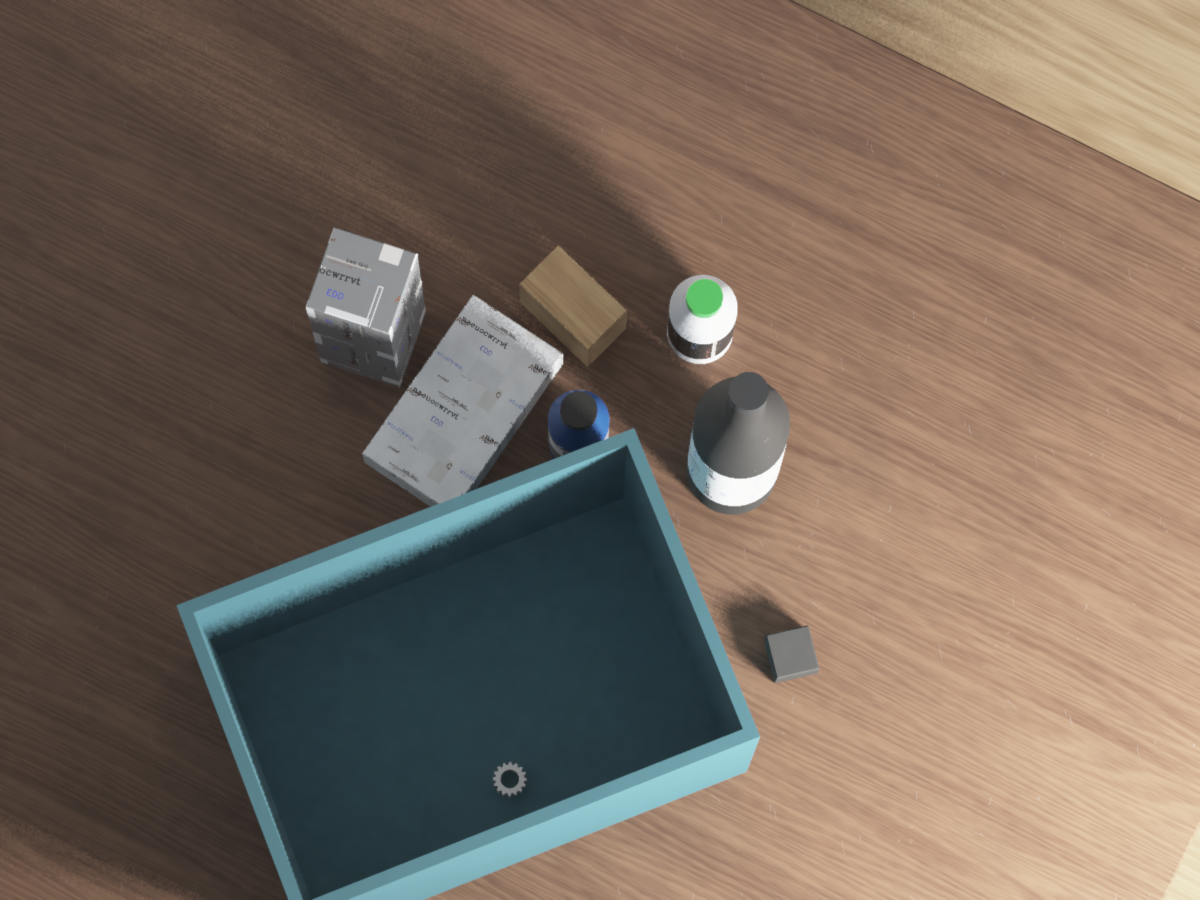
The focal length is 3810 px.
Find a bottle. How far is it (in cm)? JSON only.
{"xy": [737, 444], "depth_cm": 296.9}
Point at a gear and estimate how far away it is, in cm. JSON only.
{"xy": [509, 790], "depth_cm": 311.0}
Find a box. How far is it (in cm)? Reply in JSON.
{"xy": [366, 307], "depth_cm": 301.3}
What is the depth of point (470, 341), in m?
3.166
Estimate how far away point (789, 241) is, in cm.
322.7
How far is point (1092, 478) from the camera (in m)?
3.188
